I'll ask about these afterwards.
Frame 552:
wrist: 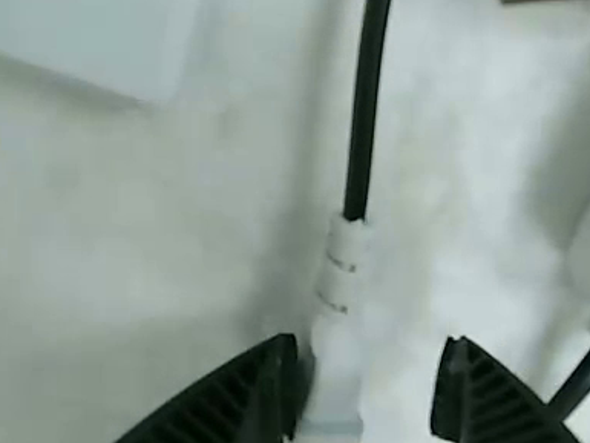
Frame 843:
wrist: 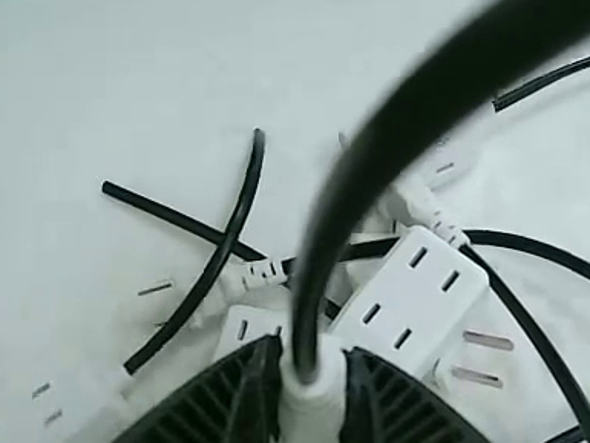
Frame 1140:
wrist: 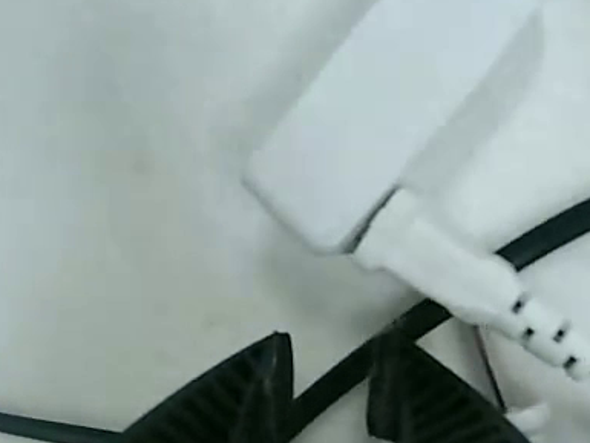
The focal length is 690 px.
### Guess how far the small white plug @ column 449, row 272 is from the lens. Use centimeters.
10.4

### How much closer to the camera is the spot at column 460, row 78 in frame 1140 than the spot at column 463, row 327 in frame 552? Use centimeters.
2.7

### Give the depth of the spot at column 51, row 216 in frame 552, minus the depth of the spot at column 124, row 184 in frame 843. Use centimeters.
-16.9

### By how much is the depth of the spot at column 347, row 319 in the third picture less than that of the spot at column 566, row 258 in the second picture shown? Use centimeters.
9.6

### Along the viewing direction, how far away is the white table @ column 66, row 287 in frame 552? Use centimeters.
13.2

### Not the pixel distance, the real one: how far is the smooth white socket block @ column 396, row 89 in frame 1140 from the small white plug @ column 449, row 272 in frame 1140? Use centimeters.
2.9

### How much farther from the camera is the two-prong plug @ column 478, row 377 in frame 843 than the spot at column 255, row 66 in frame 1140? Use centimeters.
7.6

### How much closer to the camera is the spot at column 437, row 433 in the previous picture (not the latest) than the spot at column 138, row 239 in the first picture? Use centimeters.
2.5

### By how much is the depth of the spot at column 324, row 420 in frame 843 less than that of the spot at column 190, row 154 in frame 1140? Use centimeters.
2.3

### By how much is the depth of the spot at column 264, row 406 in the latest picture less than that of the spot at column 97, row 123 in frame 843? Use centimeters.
20.2

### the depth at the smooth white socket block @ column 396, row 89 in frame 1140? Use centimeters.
10.3

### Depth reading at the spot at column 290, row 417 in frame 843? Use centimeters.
12.1

